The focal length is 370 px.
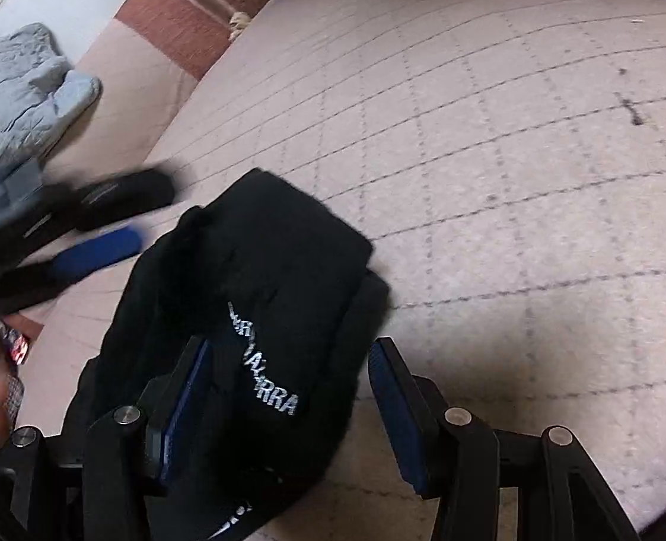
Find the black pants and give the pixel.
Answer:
(247, 316)

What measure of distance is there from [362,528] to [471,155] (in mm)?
153

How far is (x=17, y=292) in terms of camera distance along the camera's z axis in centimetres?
12.8

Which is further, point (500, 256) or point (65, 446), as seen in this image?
point (500, 256)

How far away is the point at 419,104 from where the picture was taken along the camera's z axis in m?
0.179

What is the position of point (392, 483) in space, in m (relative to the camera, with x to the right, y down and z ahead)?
(0.022, 0.072, 0.107)

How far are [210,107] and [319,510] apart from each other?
1.396ft

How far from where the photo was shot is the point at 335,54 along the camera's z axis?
26.4 cm

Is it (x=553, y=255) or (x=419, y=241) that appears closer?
(x=553, y=255)

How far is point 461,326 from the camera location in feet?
0.391

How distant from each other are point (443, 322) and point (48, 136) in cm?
64.9

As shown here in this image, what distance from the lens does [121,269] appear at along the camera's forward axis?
366 mm

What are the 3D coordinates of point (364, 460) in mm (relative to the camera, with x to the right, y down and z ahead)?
(13, 68, 117)

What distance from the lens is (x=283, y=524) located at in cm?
12.1

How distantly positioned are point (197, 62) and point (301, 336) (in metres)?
0.568

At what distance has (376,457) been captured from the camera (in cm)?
11.5

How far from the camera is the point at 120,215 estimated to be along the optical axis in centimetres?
10.5

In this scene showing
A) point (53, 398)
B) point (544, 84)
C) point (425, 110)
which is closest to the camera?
point (544, 84)
